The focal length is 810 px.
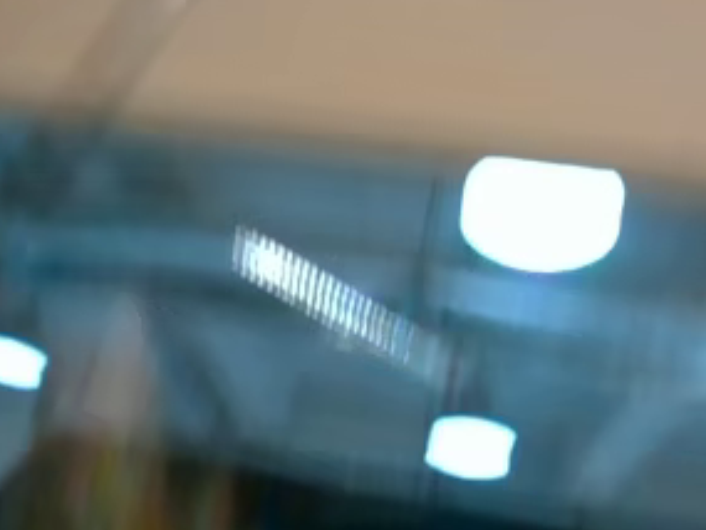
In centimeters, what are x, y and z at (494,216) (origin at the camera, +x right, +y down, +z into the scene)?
(21.2, -7.3, 121.4)

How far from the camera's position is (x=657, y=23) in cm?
130.3

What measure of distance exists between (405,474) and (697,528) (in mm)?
374

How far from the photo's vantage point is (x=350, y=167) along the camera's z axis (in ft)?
4.10

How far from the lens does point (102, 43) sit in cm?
133.1

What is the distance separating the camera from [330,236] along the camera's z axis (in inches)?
47.82

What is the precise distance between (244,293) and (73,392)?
0.28 meters

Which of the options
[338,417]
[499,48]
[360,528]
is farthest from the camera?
[499,48]

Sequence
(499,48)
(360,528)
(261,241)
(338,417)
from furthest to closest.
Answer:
(499,48) > (261,241) > (338,417) > (360,528)

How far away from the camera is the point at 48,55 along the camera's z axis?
1322 mm

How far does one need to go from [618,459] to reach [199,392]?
0.57 meters

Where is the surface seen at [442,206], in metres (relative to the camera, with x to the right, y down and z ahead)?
(0.135, -0.089, 1.225)

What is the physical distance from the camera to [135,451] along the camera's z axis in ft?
3.51

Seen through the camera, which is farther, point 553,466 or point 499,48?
point 499,48

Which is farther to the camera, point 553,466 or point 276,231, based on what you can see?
point 276,231

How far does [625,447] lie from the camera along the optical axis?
1.07 metres

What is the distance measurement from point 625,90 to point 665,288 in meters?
0.33

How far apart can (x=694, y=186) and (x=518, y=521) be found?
22.22 inches

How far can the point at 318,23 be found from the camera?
1341 millimetres

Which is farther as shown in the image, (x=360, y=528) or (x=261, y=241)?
(x=261, y=241)

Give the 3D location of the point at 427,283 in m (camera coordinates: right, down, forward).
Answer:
(0.108, 0.027, 1.183)

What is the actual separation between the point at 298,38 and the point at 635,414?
0.78 metres

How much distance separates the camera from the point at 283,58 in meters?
1.32
